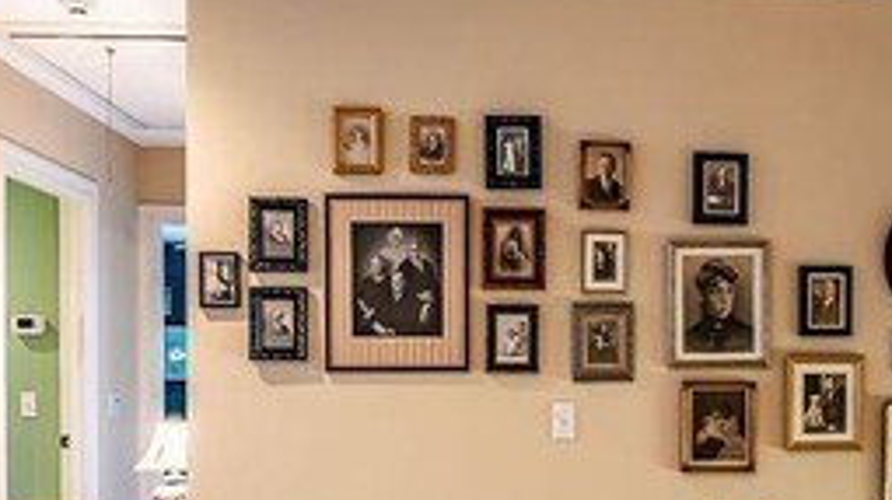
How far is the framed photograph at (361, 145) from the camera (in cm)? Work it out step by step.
Edge pixels: (359, 105), (359, 176)
Actual span ≈ 21.5 cm
Apparent span = 176 - 105 = 71 px
Focal length ≈ 990 px
Depth = focal length * actual span / apparent span = 990 * 21.5 / 71 = 299.8 cm
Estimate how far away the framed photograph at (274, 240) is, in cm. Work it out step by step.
Edge pixels: (278, 196), (278, 274)
Actual span ≈ 23.2 cm
Apparent span = 274 - 196 = 78 px
Depth = focal length * actual span / apparent span = 990 * 23.2 / 78 = 294.5 cm
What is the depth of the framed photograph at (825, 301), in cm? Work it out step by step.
Edge pixels: (827, 264), (827, 338)
Actual span ≈ 23.1 cm
Apparent span = 338 - 264 = 74 px
Depth = focal length * actual span / apparent span = 990 * 23.1 / 74 = 309.0 cm
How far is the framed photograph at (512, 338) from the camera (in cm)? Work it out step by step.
Edge pixels: (512, 303), (512, 374)
Actual span ≈ 21.8 cm
Apparent span = 374 - 303 = 71 px
Depth = focal length * actual span / apparent span = 990 * 21.8 / 71 = 304.0 cm
